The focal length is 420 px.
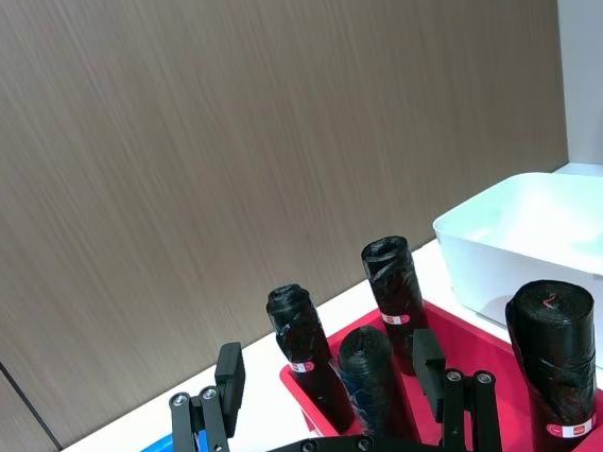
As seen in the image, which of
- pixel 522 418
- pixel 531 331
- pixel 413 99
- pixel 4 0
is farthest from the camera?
pixel 413 99

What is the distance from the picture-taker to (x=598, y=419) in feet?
0.92

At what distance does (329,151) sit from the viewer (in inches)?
23.78

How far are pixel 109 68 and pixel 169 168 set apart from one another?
0.13m

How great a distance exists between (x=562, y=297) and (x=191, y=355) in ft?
1.51

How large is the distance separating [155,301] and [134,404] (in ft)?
0.46

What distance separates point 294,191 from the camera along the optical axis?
0.59 meters

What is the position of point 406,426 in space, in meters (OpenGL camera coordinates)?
(0.072, -0.137, -0.287)

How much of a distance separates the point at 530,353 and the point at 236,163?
403mm

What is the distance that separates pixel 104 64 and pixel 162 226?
19.7 centimetres

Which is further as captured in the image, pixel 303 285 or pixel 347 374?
pixel 303 285

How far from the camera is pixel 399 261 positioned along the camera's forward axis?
1.269 ft

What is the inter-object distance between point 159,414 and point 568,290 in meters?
0.48

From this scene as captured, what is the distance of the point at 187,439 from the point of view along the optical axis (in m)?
0.15

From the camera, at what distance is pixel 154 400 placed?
55.7 centimetres

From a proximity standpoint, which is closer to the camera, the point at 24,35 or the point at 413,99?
the point at 24,35

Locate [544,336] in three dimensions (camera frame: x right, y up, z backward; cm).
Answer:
(14.5, -6.7, -24.8)

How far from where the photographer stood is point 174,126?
1.666 feet

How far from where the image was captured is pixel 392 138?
645 mm

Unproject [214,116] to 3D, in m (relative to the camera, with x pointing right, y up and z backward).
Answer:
(-0.109, 0.139, -0.526)

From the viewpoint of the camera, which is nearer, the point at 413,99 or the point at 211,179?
the point at 211,179

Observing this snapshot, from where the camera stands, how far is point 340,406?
1.331 ft

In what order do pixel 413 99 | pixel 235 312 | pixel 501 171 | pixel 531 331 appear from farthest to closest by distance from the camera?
pixel 501 171 > pixel 413 99 > pixel 235 312 > pixel 531 331
